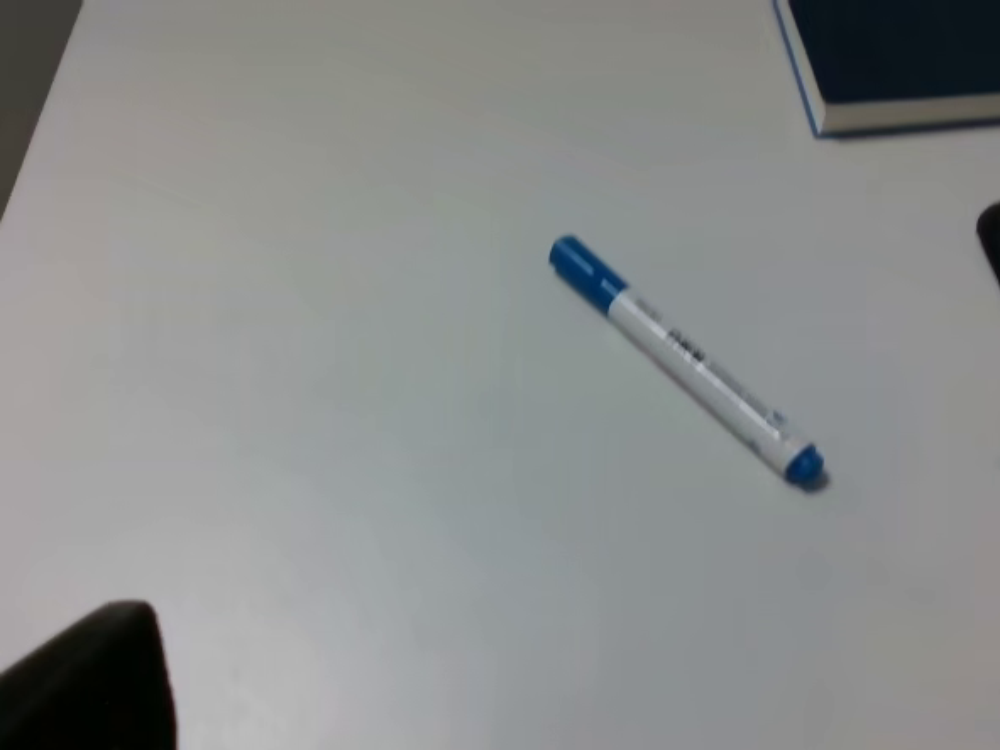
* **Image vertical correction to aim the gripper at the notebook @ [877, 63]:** up
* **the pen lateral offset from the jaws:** 67 millimetres to the right
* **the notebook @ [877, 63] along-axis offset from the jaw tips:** 389 millimetres
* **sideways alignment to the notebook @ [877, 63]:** 146 millimetres to the right
